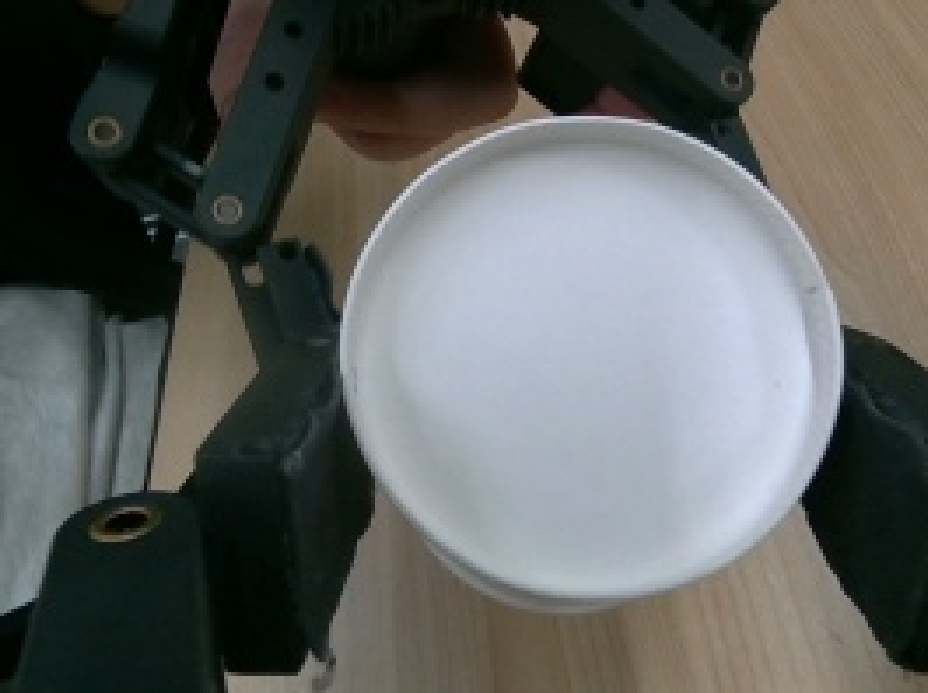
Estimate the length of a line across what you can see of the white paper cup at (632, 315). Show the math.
Physical span ≈ 5.4 cm
Edge pixels: (419, 529), (763, 185)
Span in the image = sqrt((763 - 419)^2 + (529 - 185)^2) = 486 px
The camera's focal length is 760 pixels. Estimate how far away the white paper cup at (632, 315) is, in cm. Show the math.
Distance = focal length * physical span / span in the image = 760 * 5.4 / 486 = 8.4 cm
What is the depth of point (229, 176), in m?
0.13
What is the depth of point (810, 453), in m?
0.08
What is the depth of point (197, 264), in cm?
33.4
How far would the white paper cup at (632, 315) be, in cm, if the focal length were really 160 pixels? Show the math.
Distance = focal length * physical span / span in the image = 160 * 5.4 / 486 = 1.8 cm
